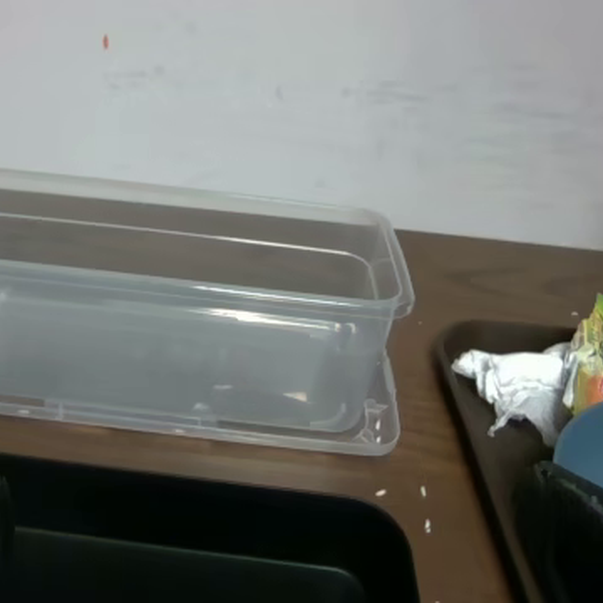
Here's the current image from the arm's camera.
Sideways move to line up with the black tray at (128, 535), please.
Left by 6.3cm
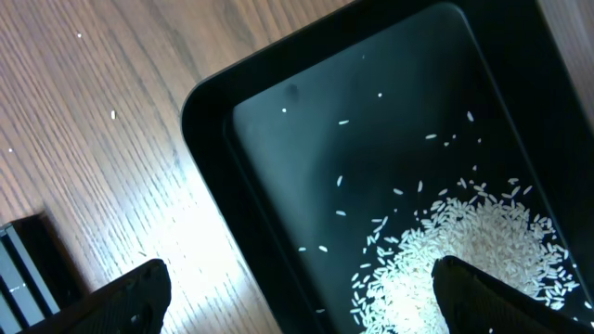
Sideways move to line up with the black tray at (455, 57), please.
Right by 9.5cm
